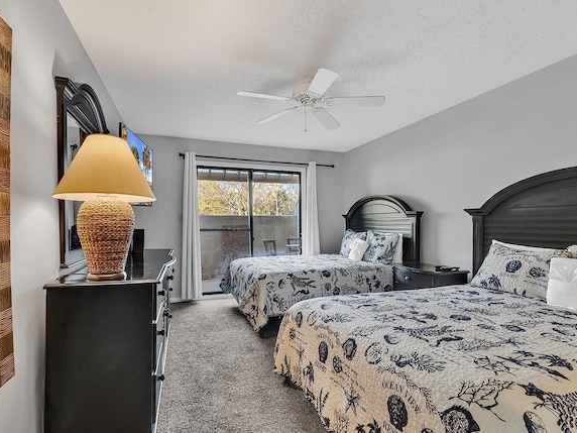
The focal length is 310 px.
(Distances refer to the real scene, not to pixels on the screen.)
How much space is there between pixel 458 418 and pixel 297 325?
1.23 metres

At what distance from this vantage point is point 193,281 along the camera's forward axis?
474cm

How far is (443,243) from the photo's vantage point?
143 inches

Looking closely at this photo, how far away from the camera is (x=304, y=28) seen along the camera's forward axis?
6.67 feet

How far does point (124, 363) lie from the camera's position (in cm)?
147

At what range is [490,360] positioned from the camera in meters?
1.23

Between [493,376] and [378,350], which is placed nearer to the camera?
[493,376]

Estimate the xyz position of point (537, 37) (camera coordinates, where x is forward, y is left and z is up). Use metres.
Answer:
(2.17, -1.71, 1.23)

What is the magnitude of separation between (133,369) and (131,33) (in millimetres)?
2070

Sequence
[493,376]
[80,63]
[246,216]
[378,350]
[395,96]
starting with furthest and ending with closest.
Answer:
[246,216], [395,96], [80,63], [378,350], [493,376]

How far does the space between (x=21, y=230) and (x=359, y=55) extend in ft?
7.63

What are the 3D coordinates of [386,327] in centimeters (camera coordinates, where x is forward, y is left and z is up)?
(161, -50, -57)

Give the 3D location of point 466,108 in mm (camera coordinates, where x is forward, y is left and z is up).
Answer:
(3334, -1881, 1142)

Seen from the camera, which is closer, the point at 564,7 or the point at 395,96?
the point at 564,7

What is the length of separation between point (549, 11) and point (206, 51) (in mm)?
2213

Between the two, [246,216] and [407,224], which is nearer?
[407,224]

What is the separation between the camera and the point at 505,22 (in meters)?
2.00

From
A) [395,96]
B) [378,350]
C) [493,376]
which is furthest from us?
[395,96]

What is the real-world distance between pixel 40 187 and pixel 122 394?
1.04 metres

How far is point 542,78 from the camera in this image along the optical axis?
265 cm

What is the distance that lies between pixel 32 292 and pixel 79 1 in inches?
62.7

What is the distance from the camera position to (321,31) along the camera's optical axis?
2070 millimetres

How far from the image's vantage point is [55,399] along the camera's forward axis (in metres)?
1.41
